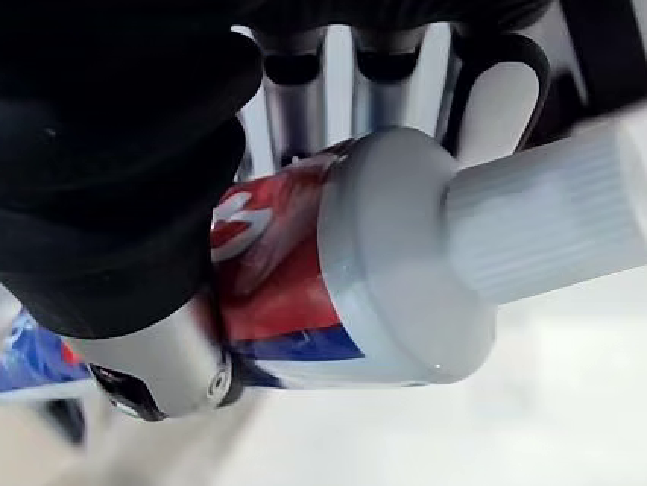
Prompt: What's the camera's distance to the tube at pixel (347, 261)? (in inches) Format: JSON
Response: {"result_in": 3.3}

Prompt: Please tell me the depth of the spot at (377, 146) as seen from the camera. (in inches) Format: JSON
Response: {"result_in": 3.2}

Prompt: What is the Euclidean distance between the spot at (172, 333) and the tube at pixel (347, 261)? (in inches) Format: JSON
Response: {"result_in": 1.4}

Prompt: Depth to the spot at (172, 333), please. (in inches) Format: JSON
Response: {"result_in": 3.5}

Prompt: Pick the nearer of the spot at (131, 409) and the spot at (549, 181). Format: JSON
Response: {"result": "spot at (549, 181)"}

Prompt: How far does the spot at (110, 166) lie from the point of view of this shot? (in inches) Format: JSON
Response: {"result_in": 2.3}

